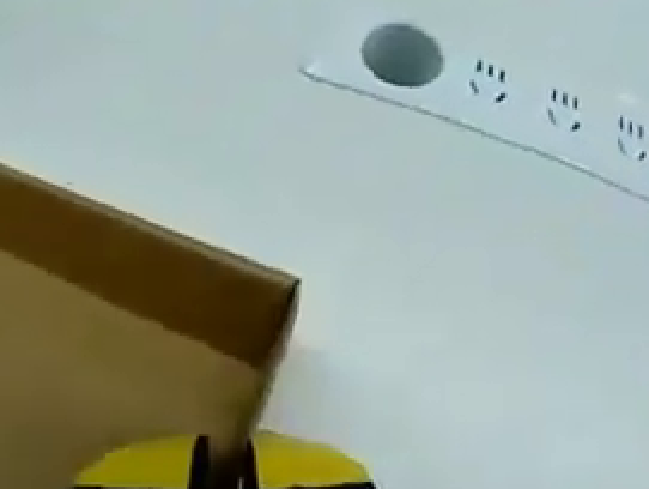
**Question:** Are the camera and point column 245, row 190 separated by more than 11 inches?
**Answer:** no

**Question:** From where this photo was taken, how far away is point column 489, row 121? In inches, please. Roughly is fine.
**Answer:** Its depth is about 9 inches.

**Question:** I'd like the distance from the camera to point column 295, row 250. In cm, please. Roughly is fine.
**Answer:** 20 centimetres.

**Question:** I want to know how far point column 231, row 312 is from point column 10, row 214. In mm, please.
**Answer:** Looks like 92 millimetres.

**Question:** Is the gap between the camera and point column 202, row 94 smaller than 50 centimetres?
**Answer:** yes

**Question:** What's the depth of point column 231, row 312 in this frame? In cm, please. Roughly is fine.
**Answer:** Roughly 16 centimetres.

